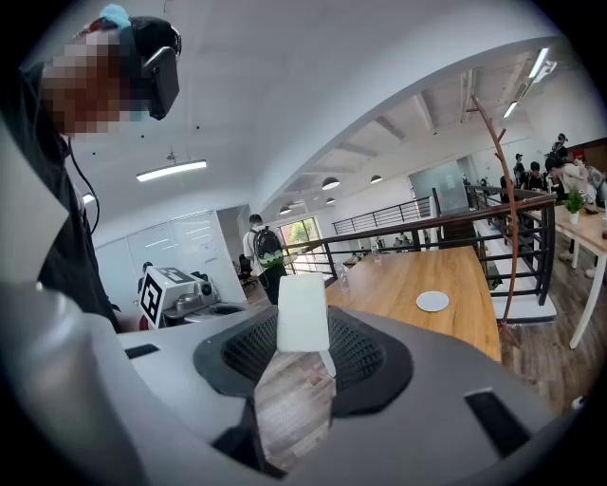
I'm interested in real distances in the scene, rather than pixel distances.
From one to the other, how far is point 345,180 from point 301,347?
7.07m

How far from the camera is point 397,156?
4.54 metres

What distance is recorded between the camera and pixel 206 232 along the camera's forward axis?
2.80 m

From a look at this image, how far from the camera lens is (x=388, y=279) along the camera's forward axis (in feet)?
2.80

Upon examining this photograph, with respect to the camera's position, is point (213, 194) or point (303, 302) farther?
point (213, 194)

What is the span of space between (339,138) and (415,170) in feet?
16.55

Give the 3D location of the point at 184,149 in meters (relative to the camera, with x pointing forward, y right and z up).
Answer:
(1.982, -2.284, 1.678)

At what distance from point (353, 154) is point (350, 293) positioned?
5.00 m

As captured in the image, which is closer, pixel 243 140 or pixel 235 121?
pixel 235 121

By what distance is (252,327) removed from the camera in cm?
7.7

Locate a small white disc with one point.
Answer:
[432,301]

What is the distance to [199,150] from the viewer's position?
218.9 cm

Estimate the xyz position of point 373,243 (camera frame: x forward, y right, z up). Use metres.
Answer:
(1.163, 0.593, -0.051)

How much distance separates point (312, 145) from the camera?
167.3 cm

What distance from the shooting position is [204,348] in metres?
0.05

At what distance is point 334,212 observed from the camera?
7920 millimetres

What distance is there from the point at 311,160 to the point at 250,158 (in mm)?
1930

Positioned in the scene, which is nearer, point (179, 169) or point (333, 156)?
point (179, 169)
